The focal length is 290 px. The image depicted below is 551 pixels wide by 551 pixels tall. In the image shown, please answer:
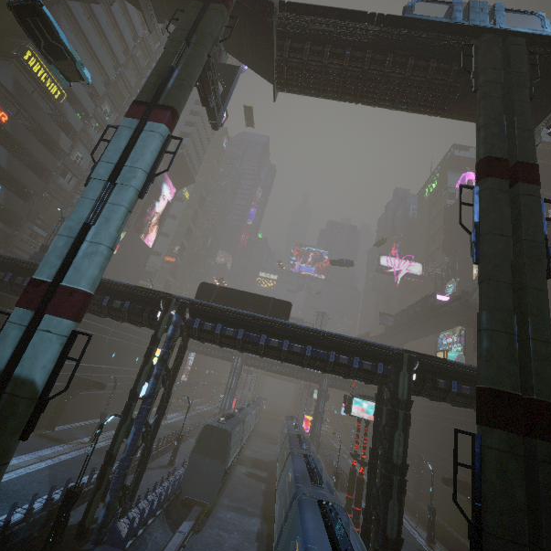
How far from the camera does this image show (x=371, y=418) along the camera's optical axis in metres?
22.8

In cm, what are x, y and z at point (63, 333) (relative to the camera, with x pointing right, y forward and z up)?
(-713, 992, -193)

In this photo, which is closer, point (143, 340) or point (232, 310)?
point (232, 310)

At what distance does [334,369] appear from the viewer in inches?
661

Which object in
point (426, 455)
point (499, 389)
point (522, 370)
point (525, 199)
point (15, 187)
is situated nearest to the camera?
point (499, 389)

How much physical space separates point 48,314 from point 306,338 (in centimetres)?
1180

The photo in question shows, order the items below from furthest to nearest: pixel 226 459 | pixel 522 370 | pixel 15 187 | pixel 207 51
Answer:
pixel 15 187, pixel 226 459, pixel 207 51, pixel 522 370

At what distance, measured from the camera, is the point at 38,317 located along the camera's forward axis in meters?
9.93

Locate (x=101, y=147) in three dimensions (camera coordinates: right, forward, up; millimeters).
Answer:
(-23985, 40167, 17689)

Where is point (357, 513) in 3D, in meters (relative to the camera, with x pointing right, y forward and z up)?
(5.88, 21.20, -17.02)

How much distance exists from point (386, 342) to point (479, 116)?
200ft

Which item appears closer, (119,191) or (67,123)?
(119,191)

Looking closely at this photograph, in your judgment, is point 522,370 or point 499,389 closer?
point 499,389

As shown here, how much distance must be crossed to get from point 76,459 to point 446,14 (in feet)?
135

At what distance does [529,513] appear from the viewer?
8.07 m

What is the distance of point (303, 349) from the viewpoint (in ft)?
54.8

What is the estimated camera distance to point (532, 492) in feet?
26.6

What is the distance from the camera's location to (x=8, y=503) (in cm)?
1530

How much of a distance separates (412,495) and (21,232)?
186 feet

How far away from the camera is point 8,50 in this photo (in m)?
26.1

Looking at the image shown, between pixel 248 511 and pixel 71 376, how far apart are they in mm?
21749

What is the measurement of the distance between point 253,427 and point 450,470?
26.0 metres

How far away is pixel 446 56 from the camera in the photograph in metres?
17.4
